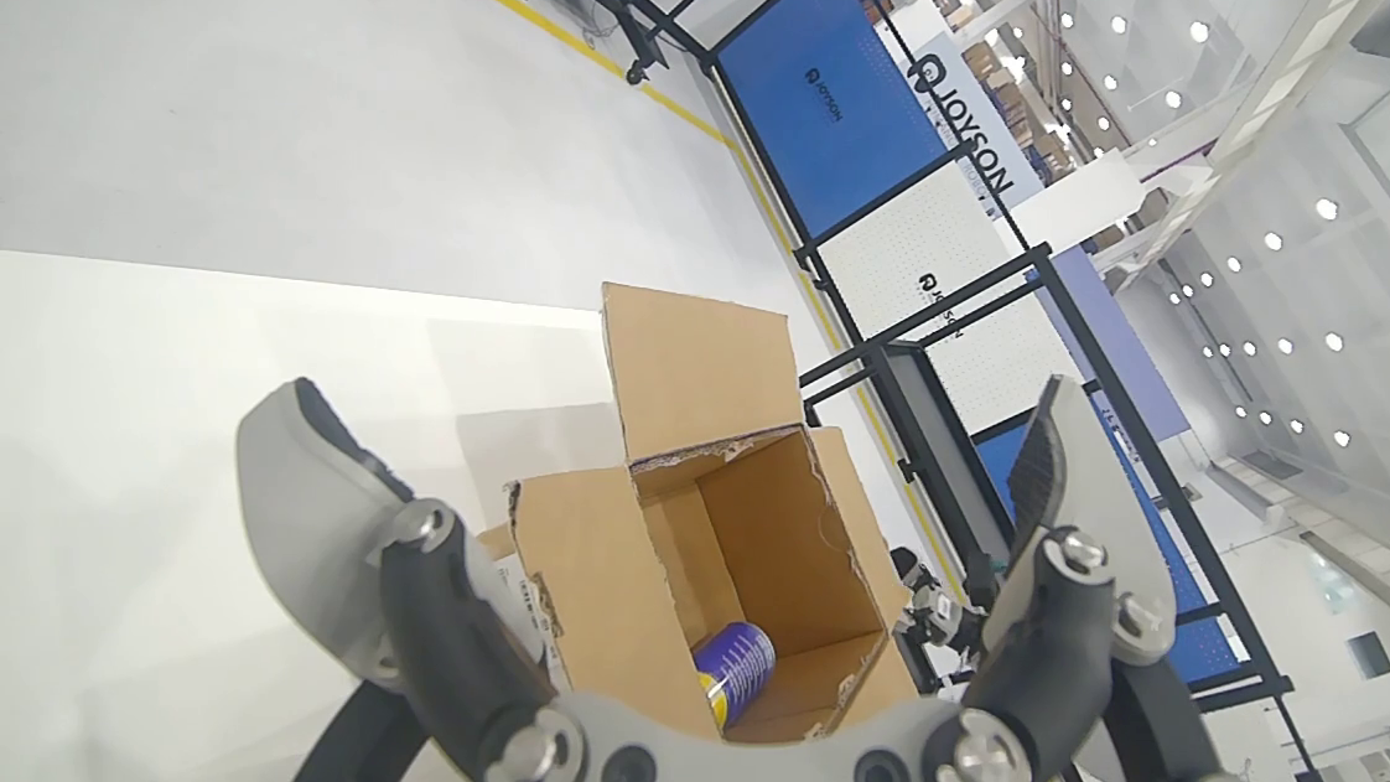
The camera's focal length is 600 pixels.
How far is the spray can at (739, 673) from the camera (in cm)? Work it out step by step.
Real size ≈ 6.6 cm
Edges: (722, 630), (752, 702)
Size in pixels = sqrt((752 - 722)^2 + (702 - 630)^2) = 78 px
Distance from the camera = focal length * real size / size in pixels = 600 * 6.6 / 78 = 50.8 cm
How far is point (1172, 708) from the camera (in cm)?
7.6
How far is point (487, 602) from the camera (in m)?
0.078
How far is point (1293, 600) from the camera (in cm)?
451.5
